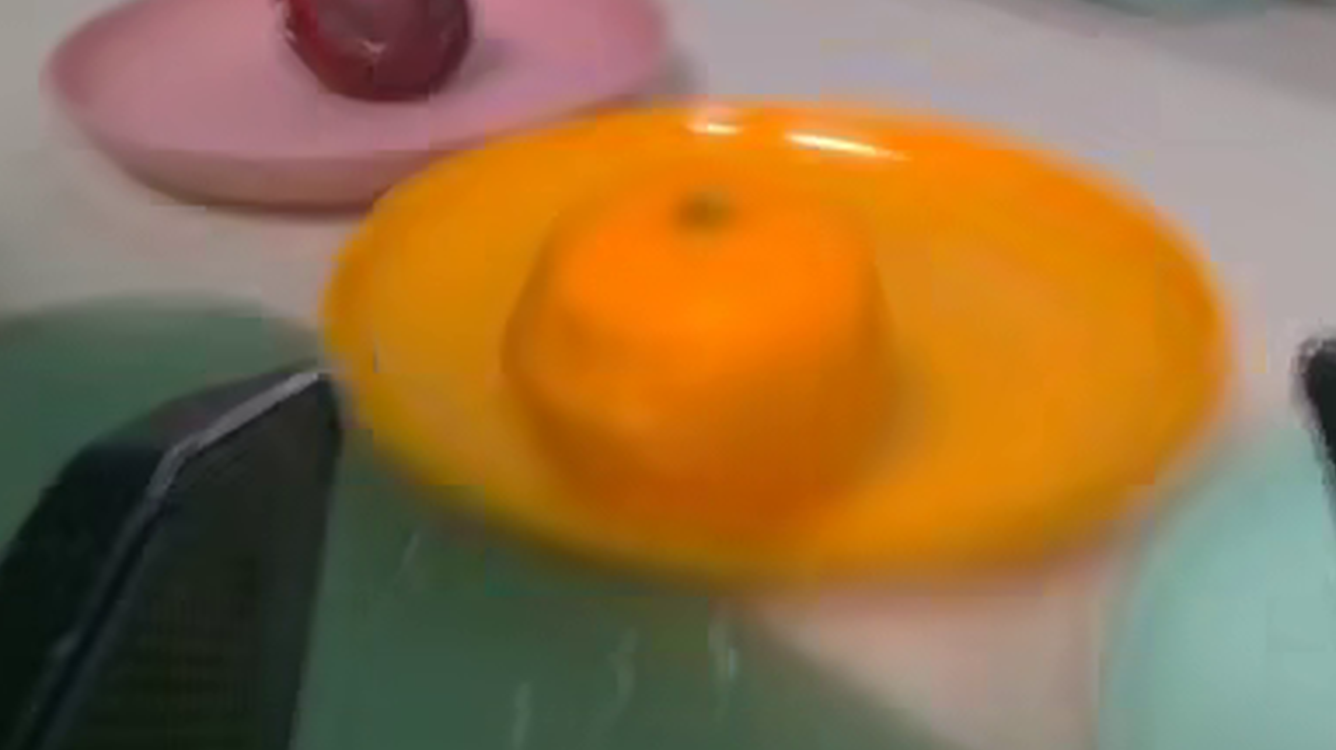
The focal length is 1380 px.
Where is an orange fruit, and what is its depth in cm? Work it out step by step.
Location: (695, 336)
Endpoints: (507, 343), (884, 343)
Apparent size = 884 - 507 = 377 px
Physical size: about 6.8 cm
Distance from the camera = focal length * physical size / apparent size = 1380 * 6.8 / 377 = 24.9 cm
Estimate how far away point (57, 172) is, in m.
0.40
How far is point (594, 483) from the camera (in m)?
0.24
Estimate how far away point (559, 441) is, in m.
0.24
